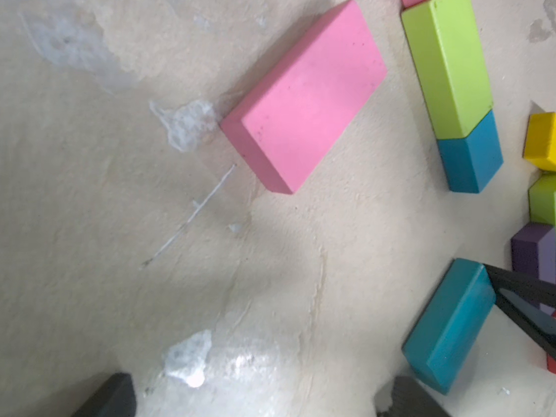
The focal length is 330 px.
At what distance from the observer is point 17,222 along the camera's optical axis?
7.5cm

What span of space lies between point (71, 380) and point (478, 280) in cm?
17.9

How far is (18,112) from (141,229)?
1.50 inches

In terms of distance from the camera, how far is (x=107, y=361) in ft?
0.293

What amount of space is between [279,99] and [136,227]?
0.052 meters

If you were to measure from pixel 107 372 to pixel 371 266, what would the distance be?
0.105m

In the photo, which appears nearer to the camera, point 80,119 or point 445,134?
point 80,119

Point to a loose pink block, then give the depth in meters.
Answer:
[304,95], 0.099 meters

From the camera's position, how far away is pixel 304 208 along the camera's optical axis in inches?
4.80

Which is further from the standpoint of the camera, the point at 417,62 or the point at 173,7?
the point at 417,62

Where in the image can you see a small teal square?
(470,152)

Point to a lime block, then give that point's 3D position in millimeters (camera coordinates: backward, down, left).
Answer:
(448, 60), at (-140, -58, -71)

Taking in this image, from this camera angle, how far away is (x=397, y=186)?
150 mm

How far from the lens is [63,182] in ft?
0.262

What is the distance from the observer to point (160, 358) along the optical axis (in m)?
0.097

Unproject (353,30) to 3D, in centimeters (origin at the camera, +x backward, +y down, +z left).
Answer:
(-10.8, -5.4, -2.4)

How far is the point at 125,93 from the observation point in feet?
0.281

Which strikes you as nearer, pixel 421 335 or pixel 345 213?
pixel 345 213

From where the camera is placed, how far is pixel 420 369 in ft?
0.524

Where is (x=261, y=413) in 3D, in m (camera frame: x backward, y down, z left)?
(-0.120, 0.069, 0.006)
